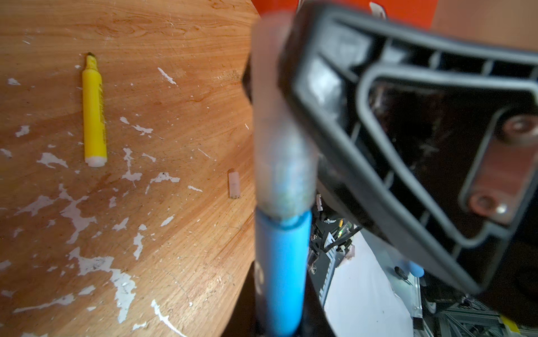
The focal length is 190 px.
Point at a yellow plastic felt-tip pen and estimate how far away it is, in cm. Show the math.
Position in the image: (92, 81)
Edge pixels: (91, 53), (96, 167)
Size in pixels = sqrt((96 - 91)^2 + (167 - 53)^2) = 114 px
Real size ≈ 12.2 cm
Depth = focal length * real size / size in pixels = 190 * 12.2 / 114 = 20.3 cm
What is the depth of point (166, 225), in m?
0.21
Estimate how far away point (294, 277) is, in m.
0.05
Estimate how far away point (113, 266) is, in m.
0.17
